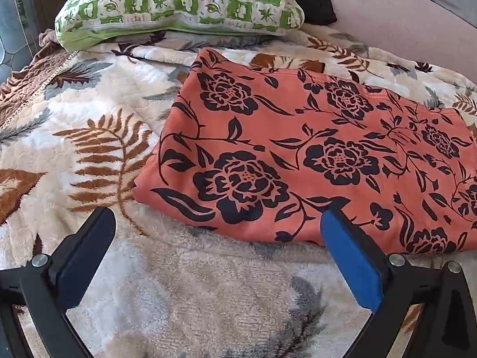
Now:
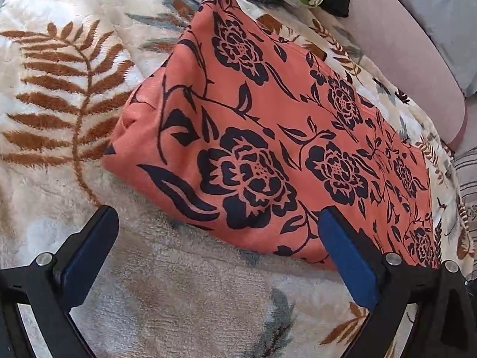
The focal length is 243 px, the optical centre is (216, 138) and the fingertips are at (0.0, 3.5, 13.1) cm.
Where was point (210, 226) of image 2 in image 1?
[212, 224]
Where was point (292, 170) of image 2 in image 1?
[287, 171]
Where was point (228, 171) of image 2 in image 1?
[220, 182]
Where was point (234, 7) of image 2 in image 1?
[221, 61]
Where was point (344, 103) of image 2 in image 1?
[347, 100]
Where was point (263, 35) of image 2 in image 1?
[253, 74]
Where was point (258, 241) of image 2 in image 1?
[256, 230]
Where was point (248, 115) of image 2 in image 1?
[239, 140]
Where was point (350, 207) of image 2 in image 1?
[355, 186]
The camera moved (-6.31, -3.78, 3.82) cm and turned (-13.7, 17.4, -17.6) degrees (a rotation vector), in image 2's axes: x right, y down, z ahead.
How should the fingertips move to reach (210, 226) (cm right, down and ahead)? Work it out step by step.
In image 1: (212, 224)
Lens distortion: small
Corrected for the turn = (212, 224) rotated by (13.7, -17.4, 17.6) degrees = (121, 150)
Shift in x = 121 - 210 = -89 px
Pixels from centre = 121 - 216 = -95 px
Depth = (focal length · move right - pixels from centre · move ahead) / shift = (243 · (-6.31) - (-95) · 3.82) / (-89) = (-1533.33 - (-362.9)) / (-89) = -1170.43 / (-89) = 13.2 cm
Right of the camera ≈ -0.4 cm
Down from the camera ≈ 4.9 cm
From the fingertips = (right, down, depth) - fingertips = (-0.4, 4.9, 13.2) - (0.0, 3.5, 13.1) = (-0.4, 1.4, 0.1) cm
Between the fingers? maybe
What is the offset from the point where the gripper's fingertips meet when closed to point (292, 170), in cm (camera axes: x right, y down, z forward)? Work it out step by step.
In image 1: (287, 171)
Lens distortion: small
Corrected for the turn = (287, 171) rotated by (13.7, -17.4, 17.6) degrees = (208, 121)
Shift in x = 208 - 292 = -84 px
Pixels from centre = 208 - 216 = -8 px
Depth = (focal length · move right - pixels from centre · move ahead) / shift = (243 · (-6.31) - (-8) · 3.82) / (-84) = (-1533.33 - (-30.56)) / (-84) = -1502.77 / (-84) = 17.9 cm
Right of the camera ≈ 5.8 cm
Down from the camera ≈ 2.5 cm
From the fingertips = (right, down, depth) - fingertips = (5.8, 2.5, 17.9) - (0.0, 3.5, 13.1) = (5.8, -1.0, 4.8) cm
Between the fingers? no
